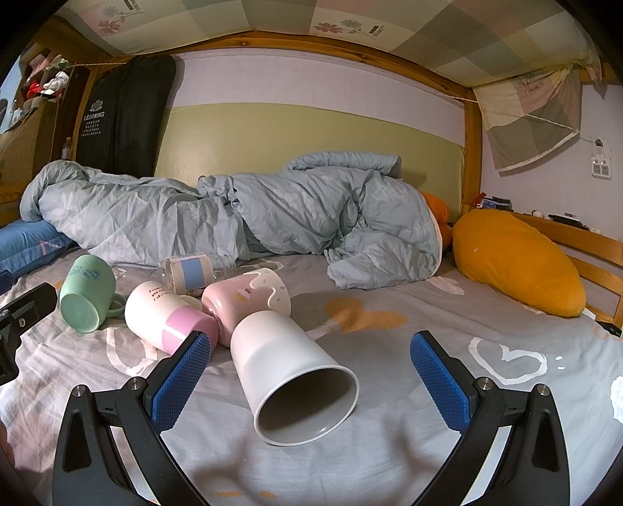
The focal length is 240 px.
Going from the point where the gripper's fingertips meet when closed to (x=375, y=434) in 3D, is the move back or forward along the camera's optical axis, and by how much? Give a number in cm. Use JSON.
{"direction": "forward", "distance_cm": 2.6}

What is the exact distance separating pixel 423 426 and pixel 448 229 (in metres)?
0.814

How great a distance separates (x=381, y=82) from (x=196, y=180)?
0.944 m

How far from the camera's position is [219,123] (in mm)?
812

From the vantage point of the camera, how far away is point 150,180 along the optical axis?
1.878ft

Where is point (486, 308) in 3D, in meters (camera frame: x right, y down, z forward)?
(0.377, 0.099, 0.407)

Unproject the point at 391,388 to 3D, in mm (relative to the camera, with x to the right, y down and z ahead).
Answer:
(82, 130, 212)

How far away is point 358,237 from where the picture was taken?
67.8cm

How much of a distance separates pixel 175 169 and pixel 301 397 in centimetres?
99.8

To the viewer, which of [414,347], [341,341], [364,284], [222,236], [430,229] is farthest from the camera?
[430,229]

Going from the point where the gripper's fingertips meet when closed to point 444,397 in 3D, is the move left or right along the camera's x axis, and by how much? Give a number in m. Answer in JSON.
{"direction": "right", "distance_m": 0.048}

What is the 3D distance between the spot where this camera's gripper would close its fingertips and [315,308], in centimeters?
26.1

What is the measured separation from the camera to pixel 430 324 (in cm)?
34.7

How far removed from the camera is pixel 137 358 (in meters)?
0.208

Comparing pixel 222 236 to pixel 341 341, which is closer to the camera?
pixel 341 341

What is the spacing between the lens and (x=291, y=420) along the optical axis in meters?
0.171

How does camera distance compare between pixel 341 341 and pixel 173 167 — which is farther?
pixel 173 167

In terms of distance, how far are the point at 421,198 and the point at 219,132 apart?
0.816m

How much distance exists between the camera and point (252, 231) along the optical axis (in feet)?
1.926

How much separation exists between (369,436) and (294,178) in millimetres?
640

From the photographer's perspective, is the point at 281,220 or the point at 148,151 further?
the point at 148,151

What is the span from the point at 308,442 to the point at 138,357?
0.702ft

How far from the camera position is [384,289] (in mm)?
492

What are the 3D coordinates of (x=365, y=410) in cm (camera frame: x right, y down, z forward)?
(4.9, 13.4, 18.2)

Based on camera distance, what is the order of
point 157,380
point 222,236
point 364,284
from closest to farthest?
point 157,380 → point 364,284 → point 222,236

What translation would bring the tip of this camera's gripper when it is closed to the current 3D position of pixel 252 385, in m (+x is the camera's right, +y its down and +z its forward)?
(-0.043, 0.049, 0.019)

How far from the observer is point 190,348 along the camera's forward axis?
3.48 inches
